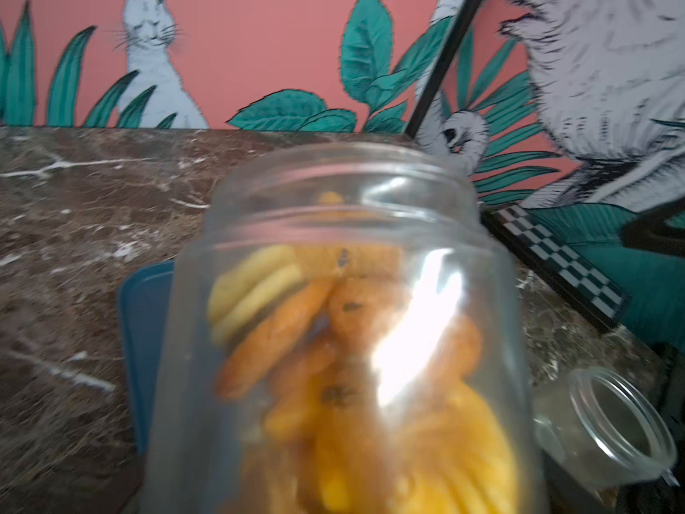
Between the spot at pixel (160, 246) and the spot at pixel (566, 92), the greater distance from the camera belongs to the spot at pixel (566, 92).
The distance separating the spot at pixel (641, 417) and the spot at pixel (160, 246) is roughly 50 cm.
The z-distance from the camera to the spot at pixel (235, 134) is 54 cm.
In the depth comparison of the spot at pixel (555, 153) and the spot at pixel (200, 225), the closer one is the spot at pixel (200, 225).
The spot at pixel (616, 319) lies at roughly 50 cm from the camera.
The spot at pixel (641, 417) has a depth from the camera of 26 cm.
